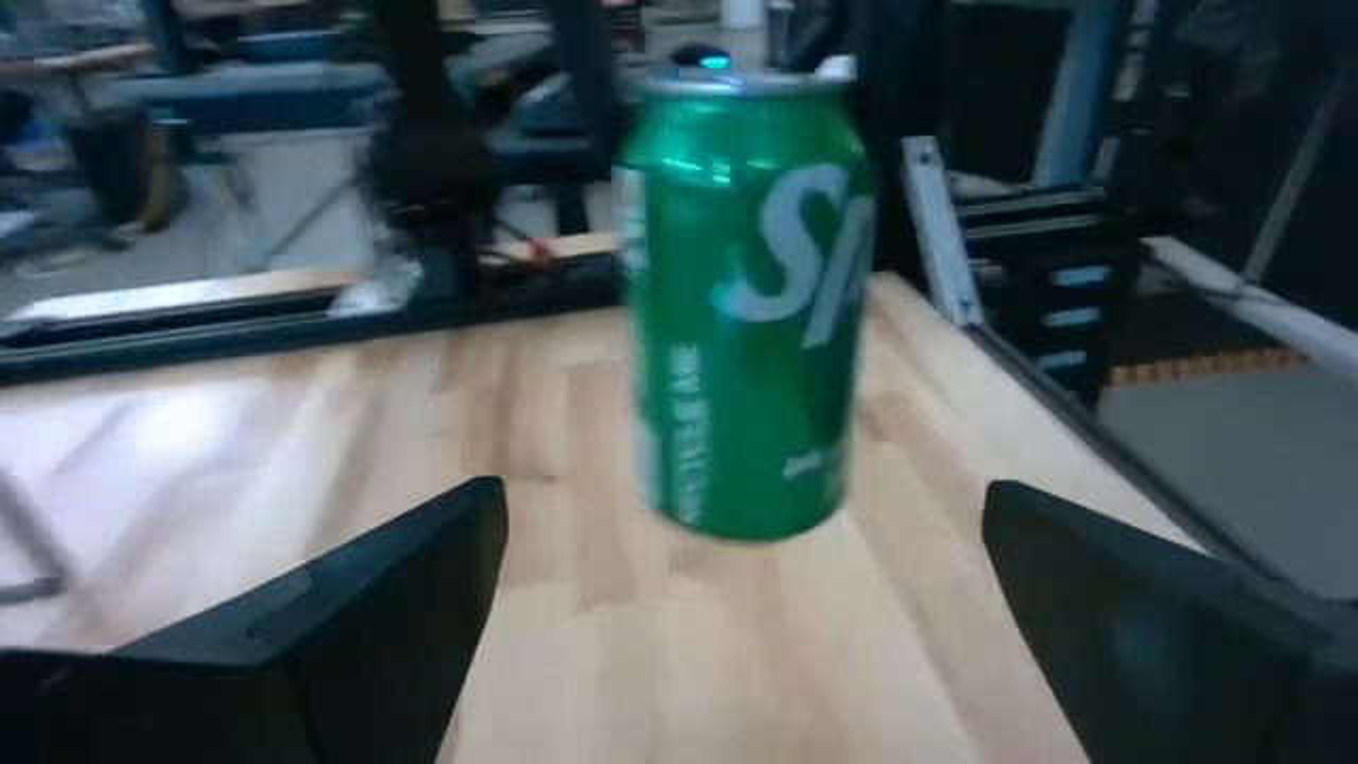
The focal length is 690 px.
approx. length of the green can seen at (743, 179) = 0.119 meters
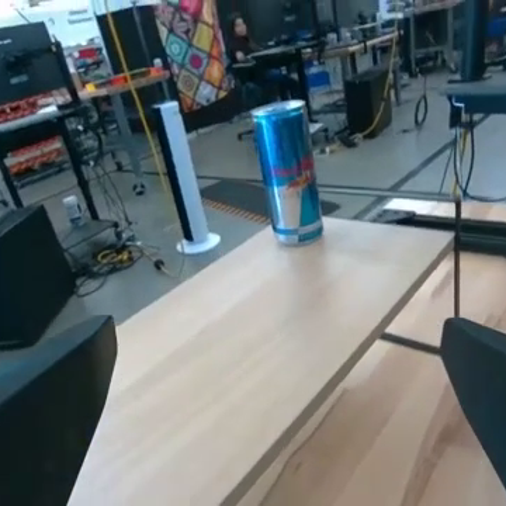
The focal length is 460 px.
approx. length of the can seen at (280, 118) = 0.139 meters
